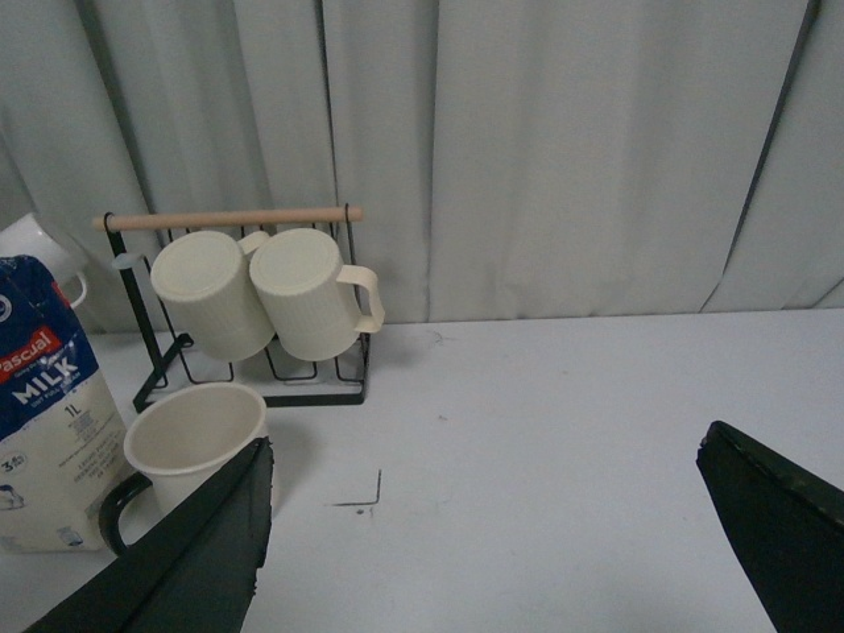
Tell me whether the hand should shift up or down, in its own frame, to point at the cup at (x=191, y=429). Down.
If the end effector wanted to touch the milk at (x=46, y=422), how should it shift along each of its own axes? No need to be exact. Left: 23 cm, then down: 14 cm, then forward: 16 cm.
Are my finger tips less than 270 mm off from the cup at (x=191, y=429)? Nope.
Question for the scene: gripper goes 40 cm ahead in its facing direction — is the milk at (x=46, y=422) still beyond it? Nope.
